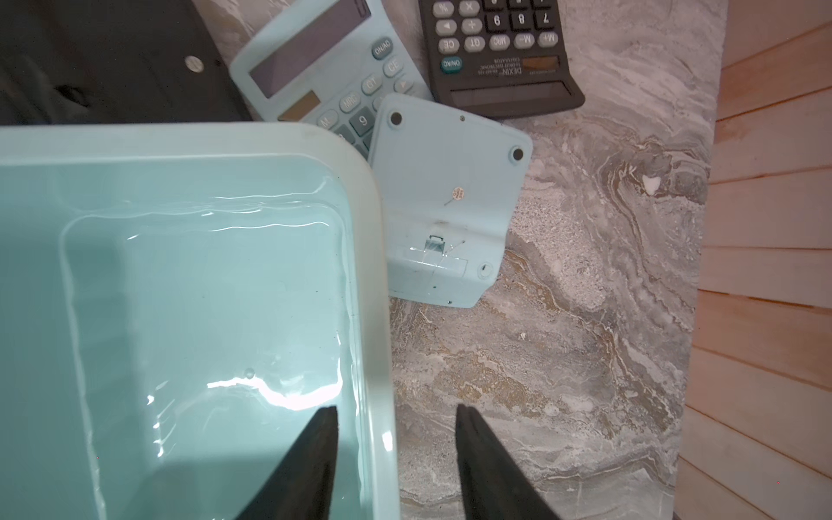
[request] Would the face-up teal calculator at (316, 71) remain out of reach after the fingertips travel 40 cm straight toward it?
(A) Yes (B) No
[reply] B
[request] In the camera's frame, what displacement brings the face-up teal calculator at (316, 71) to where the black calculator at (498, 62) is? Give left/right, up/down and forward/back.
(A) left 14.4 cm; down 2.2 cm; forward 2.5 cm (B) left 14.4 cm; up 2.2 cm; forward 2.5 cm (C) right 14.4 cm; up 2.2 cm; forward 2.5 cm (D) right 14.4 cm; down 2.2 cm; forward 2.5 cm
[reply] C
